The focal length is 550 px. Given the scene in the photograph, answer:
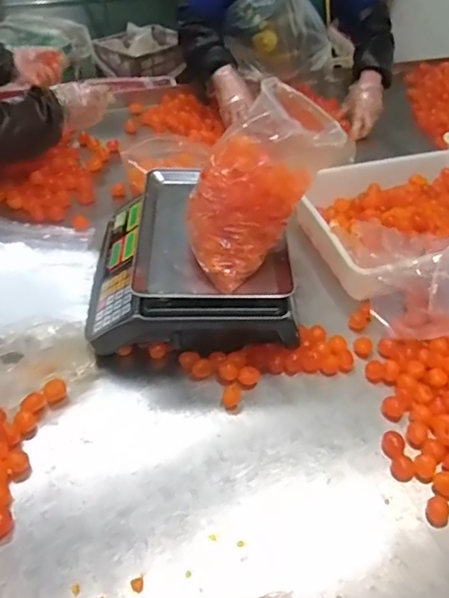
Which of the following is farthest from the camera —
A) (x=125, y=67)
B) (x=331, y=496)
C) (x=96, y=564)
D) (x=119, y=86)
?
(x=125, y=67)

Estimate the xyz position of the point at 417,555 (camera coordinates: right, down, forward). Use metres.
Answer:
(0.235, 0.310, 0.676)

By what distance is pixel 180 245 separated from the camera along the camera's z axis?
854 millimetres

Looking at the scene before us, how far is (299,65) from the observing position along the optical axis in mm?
1474

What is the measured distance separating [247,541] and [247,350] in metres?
0.28

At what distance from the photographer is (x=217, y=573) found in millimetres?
650

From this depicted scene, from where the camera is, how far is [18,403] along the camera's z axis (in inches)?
31.24

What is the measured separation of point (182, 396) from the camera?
822 millimetres

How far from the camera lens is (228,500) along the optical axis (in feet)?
2.34

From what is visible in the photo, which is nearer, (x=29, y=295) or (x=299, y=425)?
(x=299, y=425)

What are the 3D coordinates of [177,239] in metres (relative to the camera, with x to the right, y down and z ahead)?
(-0.074, -0.094, 0.864)

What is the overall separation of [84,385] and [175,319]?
170mm

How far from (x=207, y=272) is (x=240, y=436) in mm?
235

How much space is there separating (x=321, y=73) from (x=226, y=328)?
3.354 feet

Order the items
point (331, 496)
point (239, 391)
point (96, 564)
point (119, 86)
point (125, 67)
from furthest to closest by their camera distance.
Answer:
1. point (125, 67)
2. point (119, 86)
3. point (239, 391)
4. point (331, 496)
5. point (96, 564)

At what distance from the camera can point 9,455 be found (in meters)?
0.72

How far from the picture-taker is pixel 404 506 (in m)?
0.71

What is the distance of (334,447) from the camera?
77.0 centimetres

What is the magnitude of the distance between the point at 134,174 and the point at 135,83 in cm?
90.9

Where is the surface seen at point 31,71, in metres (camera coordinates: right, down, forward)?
(-0.458, -0.538, 1.292)

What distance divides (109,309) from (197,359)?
154 millimetres

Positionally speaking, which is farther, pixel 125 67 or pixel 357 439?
pixel 125 67

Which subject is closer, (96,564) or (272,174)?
(96,564)
